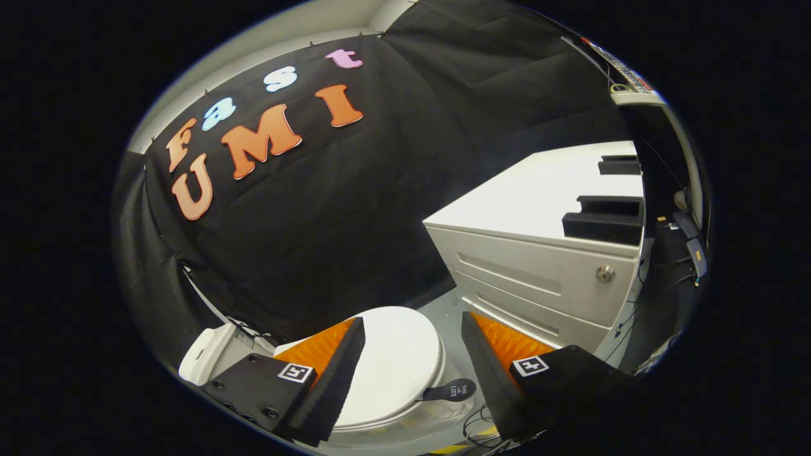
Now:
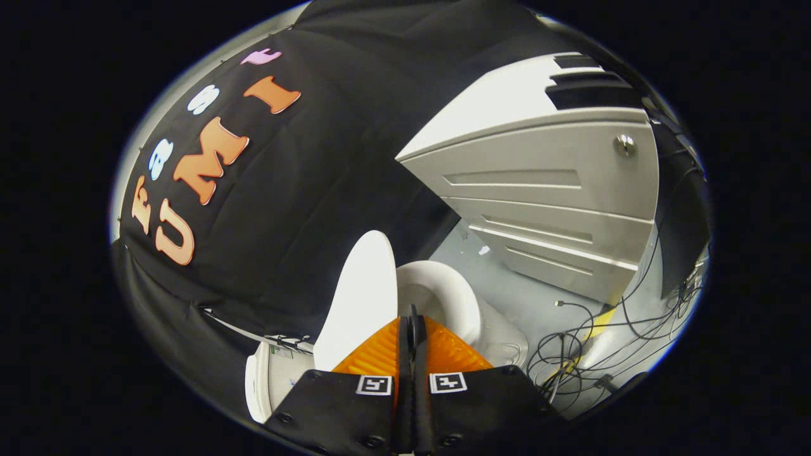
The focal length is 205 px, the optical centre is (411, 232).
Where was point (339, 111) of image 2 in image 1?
[390, 148]
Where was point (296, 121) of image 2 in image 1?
[348, 141]
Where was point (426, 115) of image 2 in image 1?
[465, 176]
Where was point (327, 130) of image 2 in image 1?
[372, 162]
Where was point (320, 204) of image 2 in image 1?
[337, 227]
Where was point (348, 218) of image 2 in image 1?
[359, 247]
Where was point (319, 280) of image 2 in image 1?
[304, 293]
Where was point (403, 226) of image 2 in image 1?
[403, 272]
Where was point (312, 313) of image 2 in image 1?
[285, 316]
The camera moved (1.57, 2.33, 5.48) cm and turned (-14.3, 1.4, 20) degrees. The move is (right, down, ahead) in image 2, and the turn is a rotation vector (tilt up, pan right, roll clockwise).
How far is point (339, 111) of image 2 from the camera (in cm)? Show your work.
Match in image 1: (390, 148)
Lens distortion: too large to triangulate
Depth ≈ 86.5 cm
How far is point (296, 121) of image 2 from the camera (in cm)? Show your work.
Match in image 1: (348, 141)
Lens distortion: too large to triangulate
Depth ≈ 77.3 cm
